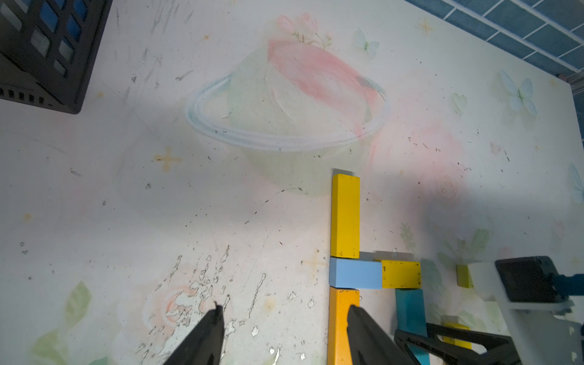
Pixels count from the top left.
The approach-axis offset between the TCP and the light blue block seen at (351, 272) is 4 in.
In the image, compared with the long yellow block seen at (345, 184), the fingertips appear lower.
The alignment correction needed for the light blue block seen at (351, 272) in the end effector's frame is 3 in to the right and 3 in down.
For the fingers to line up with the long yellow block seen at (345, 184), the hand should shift 3 in to the right.
